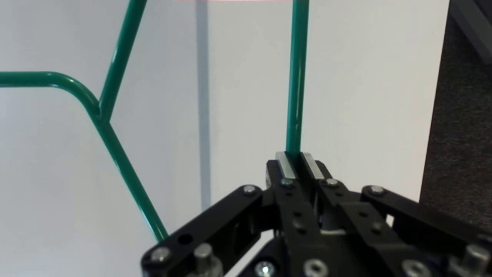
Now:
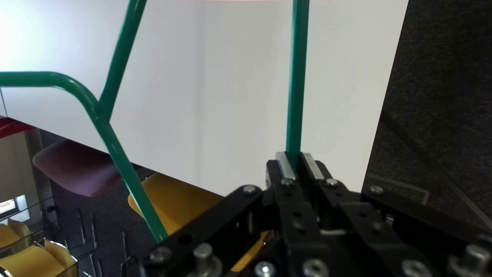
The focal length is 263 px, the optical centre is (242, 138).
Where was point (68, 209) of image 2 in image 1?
out of view
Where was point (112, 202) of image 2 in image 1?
out of view
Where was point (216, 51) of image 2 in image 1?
[78, 68]
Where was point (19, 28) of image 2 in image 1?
out of view
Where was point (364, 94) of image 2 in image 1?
[392, 119]
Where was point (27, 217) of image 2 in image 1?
out of view
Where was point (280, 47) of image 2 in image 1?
[214, 45]
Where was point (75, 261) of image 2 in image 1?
out of view
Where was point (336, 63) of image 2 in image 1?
[332, 65]
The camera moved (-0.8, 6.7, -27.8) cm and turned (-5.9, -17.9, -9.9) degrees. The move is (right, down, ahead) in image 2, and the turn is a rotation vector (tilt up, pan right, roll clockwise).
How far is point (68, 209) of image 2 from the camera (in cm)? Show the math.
In image 1: out of view, so can't triangulate
Depth by eye ≈ 284.2 cm
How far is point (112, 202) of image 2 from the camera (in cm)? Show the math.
In image 1: out of view, so can't triangulate
Depth by eye ≈ 239.2 cm
